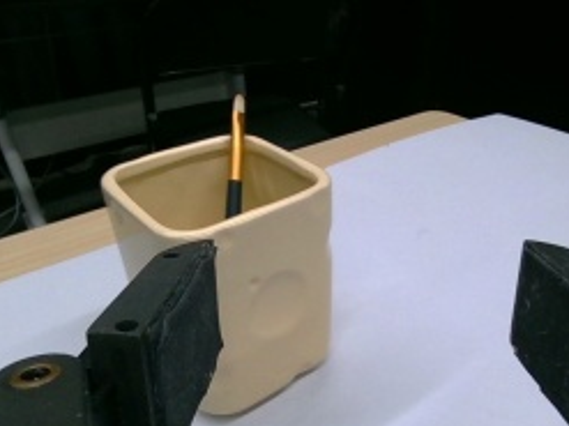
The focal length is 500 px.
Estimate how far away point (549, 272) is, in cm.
9.2
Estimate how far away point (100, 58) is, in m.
1.657
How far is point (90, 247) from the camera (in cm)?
40.7
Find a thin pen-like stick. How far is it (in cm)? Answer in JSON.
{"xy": [233, 196], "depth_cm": 24.6}
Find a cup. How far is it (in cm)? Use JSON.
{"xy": [167, 187], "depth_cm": 24.5}
